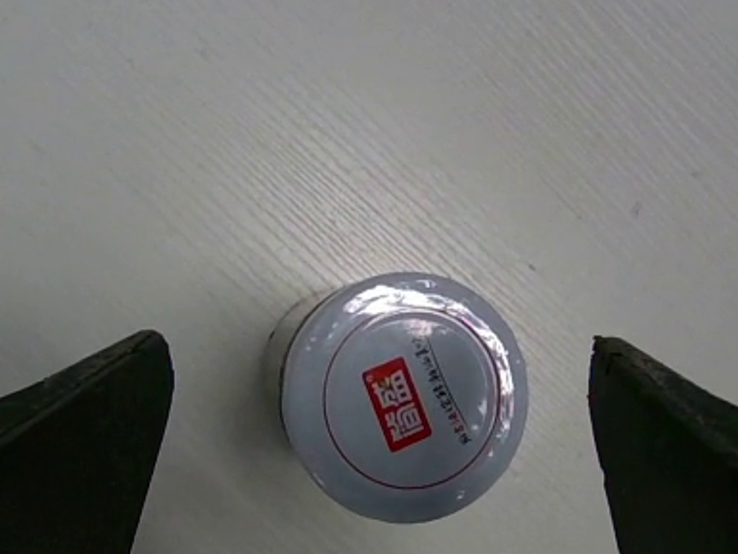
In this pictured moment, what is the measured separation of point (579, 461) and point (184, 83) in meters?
0.20

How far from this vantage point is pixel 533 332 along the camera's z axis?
289 mm

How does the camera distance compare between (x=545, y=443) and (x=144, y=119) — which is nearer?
(x=144, y=119)

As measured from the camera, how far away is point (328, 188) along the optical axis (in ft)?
0.91

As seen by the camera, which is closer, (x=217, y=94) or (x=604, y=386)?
(x=604, y=386)

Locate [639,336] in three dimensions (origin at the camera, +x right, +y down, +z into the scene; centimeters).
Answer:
(10.9, 2.4, 29.7)

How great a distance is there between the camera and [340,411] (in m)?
0.18

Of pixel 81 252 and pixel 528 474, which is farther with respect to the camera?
pixel 528 474

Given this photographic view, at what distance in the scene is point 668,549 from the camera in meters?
0.10

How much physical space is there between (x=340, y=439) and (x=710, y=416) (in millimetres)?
97

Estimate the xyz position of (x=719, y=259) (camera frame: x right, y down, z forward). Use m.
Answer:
(0.146, -0.007, 0.307)

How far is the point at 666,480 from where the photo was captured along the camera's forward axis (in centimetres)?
10.3

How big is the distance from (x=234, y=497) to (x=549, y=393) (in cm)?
12.3

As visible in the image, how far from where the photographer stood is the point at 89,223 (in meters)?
0.26

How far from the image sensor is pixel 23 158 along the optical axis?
0.26 metres

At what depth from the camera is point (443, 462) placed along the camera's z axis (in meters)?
0.18

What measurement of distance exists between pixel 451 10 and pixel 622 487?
0.710ft

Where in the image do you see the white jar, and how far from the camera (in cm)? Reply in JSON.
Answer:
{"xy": [403, 424], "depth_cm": 18.0}
